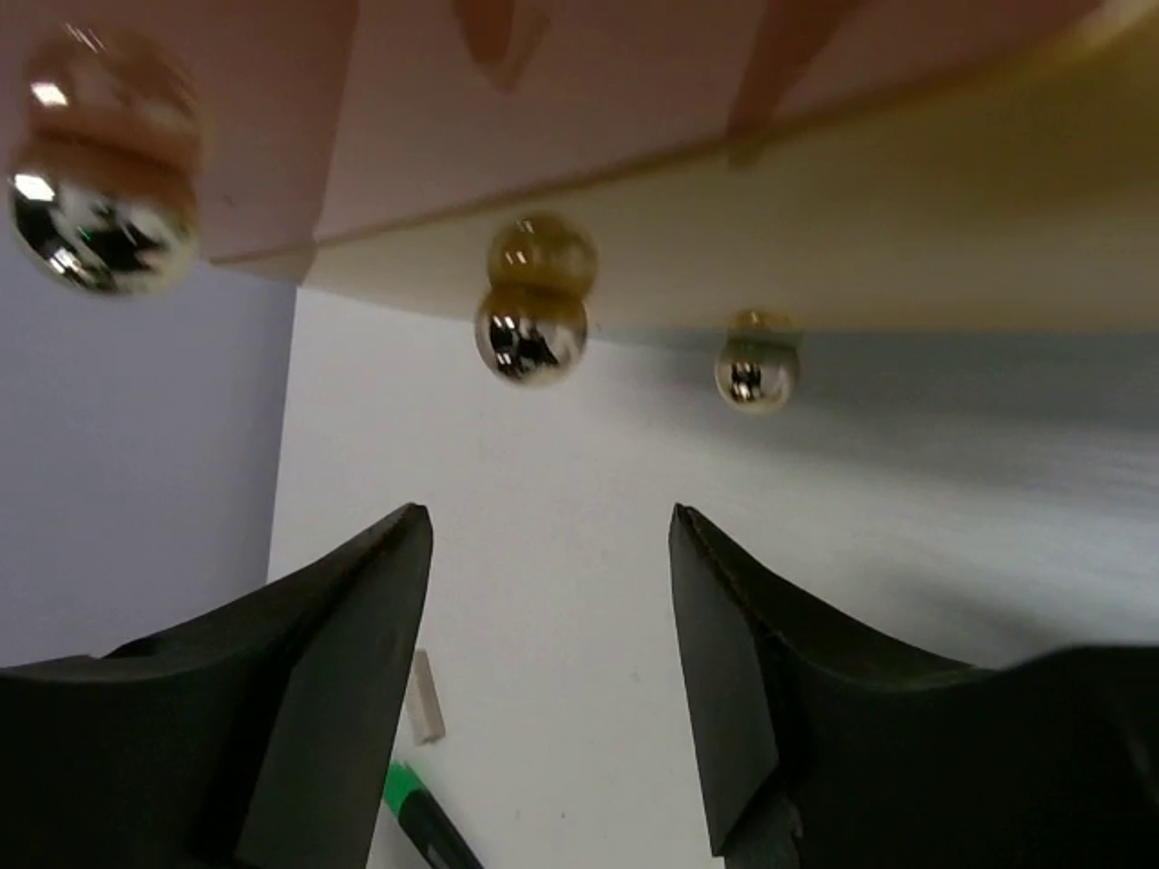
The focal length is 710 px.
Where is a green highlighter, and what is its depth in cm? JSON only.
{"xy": [421, 815], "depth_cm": 41.6}
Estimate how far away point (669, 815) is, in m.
0.28
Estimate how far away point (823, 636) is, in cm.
8.2
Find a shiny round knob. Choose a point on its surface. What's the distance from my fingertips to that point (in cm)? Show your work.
Where the fingertips would meet: at (549, 524), depth ≈ 14.9 cm
Shiny round knob: at (529, 330), depth ≈ 13.8 cm
Forward = object depth − fingertip depth = 13.8 − 14.9 = -1.1 cm
Right of the fingertips ≈ -0.4 cm
Down from the fingertips ≈ -3.9 cm
Total distance = √(forward² + right² + down²) = √((-1.1)² + (-0.4)² + (-3.9)²) = 4.1 cm
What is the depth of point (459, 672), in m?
0.41
